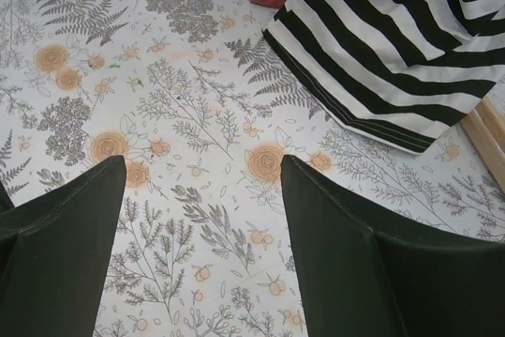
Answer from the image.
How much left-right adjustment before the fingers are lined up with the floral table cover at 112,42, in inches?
With respect to the gripper tips, the lateral displacement of the floral table cover at 112,42 is 4.6 in left.
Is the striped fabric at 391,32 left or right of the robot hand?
To reach the striped fabric at 391,32, the hand has to go right.
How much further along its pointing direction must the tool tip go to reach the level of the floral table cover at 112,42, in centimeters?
Along where the gripper points, the separation between its tips and the floral table cover at 112,42 is 28.7 cm.
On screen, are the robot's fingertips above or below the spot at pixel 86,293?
In the photo, the robot's fingertips are above the spot at pixel 86,293.
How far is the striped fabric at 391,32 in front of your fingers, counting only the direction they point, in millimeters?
To be level with the striped fabric at 391,32, the gripper must still advance 246 mm.
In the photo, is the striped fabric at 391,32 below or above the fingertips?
In the photo, the striped fabric at 391,32 is above the fingertips.
